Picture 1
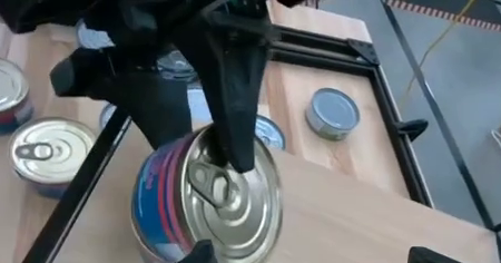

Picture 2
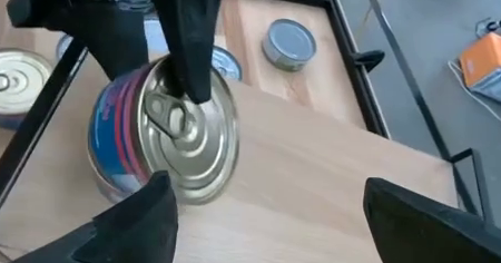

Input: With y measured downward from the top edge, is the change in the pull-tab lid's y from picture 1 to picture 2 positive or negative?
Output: Negative
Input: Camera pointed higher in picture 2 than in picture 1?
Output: No
